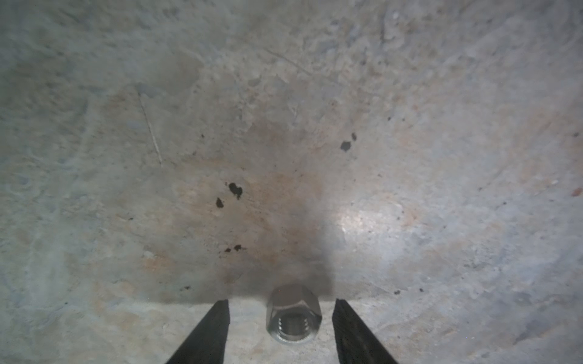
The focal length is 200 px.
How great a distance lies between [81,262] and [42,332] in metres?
0.060

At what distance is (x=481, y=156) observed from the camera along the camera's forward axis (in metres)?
0.081

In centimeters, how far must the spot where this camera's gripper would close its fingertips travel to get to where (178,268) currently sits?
5.2

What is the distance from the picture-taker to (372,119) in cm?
7.6

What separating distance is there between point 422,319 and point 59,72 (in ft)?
0.624

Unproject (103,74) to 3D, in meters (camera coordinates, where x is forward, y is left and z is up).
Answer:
(0.070, 0.061, 0.038)

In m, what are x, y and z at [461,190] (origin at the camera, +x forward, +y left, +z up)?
(0.086, -0.076, 0.001)

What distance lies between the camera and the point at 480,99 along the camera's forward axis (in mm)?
74

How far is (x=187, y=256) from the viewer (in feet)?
0.316

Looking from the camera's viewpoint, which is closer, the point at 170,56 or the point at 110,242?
the point at 170,56

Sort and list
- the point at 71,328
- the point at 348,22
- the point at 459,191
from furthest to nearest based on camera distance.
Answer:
the point at 71,328, the point at 459,191, the point at 348,22

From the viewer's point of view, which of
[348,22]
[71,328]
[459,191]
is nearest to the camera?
[348,22]

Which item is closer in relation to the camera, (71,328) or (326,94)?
(326,94)

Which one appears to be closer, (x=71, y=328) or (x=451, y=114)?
(x=451, y=114)

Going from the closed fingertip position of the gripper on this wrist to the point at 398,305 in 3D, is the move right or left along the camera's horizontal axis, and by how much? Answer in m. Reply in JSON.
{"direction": "right", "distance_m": 0.063}

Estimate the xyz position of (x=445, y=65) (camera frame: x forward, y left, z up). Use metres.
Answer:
(0.070, -0.056, 0.041)

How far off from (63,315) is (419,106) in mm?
194

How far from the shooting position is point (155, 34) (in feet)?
0.217

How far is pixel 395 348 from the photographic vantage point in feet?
0.393

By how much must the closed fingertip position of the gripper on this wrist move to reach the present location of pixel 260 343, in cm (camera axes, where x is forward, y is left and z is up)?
(2.3, 1.1, -3.0)

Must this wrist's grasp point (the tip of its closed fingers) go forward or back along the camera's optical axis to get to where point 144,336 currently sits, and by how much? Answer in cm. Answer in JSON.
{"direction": "forward", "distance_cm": 2.1}

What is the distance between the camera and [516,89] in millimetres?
73

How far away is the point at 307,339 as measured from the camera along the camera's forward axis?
0.101 metres

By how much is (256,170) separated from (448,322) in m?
0.131

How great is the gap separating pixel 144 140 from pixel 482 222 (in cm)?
14.6

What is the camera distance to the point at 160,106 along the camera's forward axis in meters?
0.074

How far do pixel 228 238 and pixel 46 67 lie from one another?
85 mm
